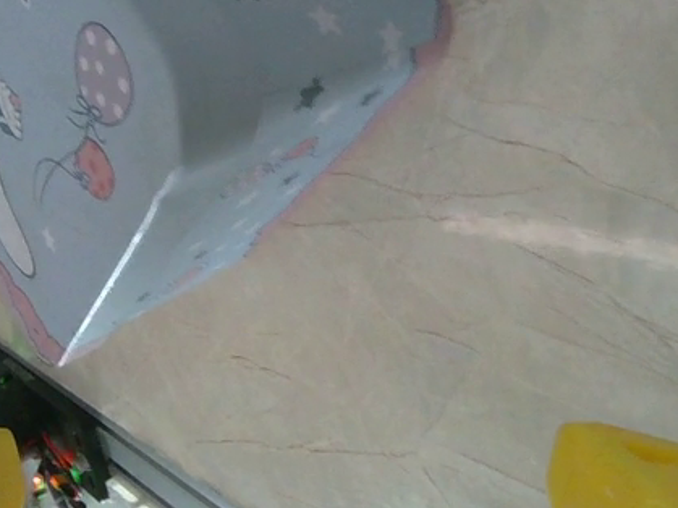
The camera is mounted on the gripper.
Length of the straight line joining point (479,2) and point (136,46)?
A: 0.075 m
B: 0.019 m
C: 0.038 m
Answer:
A
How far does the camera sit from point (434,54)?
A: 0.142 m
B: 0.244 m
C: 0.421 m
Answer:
A
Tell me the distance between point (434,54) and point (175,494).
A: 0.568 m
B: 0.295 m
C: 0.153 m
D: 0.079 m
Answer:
B
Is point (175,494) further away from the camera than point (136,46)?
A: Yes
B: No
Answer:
A
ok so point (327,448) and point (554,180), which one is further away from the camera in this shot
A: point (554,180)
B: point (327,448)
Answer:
B
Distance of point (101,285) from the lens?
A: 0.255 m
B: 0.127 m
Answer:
B
